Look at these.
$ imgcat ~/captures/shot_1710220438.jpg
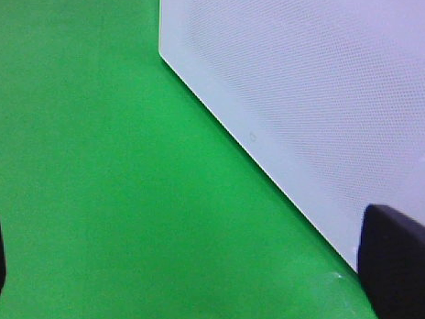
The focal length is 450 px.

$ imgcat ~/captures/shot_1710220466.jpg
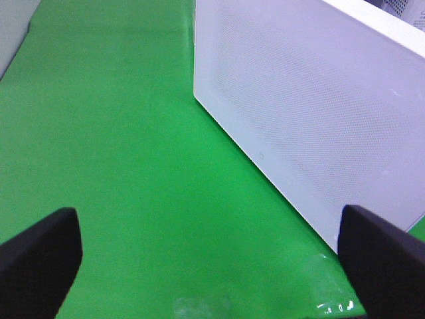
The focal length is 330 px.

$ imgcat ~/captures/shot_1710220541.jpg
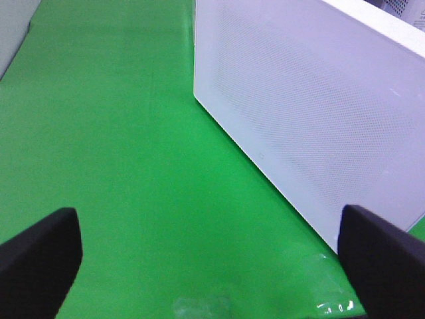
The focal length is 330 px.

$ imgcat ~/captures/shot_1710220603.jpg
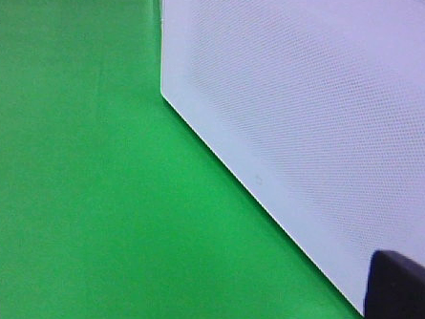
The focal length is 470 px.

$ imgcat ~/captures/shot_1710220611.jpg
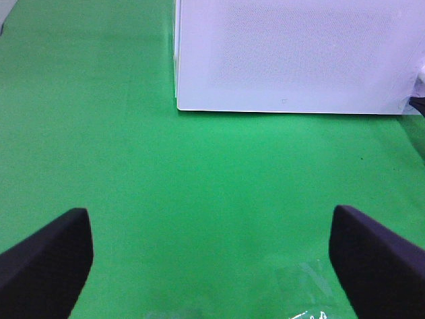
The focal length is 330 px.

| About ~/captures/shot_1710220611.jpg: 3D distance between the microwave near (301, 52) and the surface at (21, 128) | 42.2 centimeters. |
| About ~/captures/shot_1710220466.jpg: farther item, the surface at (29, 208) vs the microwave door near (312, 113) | The surface at (29, 208). |
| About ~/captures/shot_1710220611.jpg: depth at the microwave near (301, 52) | 47.0 centimeters. |
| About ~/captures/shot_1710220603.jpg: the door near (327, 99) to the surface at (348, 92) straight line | 2.0 centimeters. |
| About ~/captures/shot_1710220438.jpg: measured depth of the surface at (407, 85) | 27.9 centimeters. |
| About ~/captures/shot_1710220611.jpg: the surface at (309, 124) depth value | 55.0 centimeters. |
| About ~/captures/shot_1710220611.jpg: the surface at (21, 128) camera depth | 49.2 centimeters. |
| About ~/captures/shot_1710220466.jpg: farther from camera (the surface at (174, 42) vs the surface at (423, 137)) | The surface at (174, 42). |
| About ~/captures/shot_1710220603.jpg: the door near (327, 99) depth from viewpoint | 33.4 centimeters. |
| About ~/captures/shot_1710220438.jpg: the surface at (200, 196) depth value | 44.1 centimeters. |
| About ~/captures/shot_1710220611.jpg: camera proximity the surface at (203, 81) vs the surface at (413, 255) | The surface at (413, 255). |
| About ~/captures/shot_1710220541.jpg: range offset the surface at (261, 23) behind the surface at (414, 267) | 26.3 centimeters. |
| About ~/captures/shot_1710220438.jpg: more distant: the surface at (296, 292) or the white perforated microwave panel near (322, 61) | The surface at (296, 292). |
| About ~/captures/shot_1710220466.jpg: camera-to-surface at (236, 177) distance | 46.1 centimeters. |
